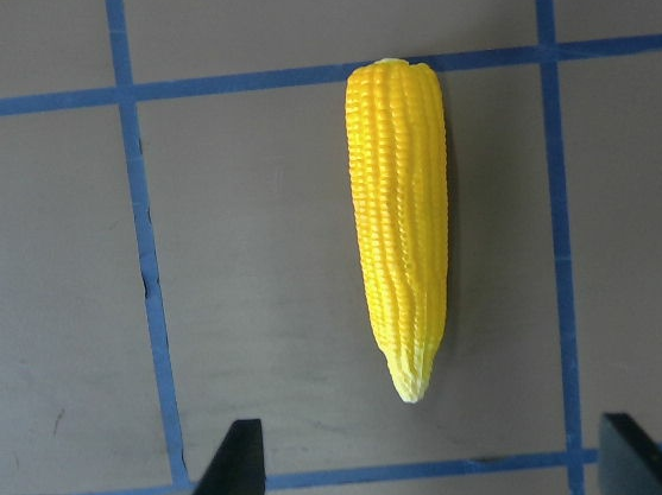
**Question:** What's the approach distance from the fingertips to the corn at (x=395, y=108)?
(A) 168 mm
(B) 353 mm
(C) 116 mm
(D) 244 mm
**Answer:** (C) 116 mm

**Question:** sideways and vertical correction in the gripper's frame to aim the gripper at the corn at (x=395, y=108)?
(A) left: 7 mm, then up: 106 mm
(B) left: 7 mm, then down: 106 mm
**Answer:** (A) left: 7 mm, then up: 106 mm

